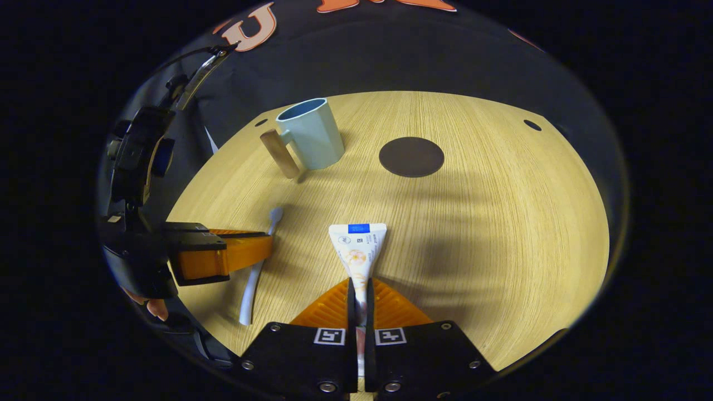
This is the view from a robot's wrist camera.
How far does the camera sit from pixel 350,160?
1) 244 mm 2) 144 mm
1) 244 mm

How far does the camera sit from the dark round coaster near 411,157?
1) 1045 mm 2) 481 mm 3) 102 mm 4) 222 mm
4) 222 mm

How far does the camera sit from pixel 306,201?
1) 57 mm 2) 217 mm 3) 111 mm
2) 217 mm

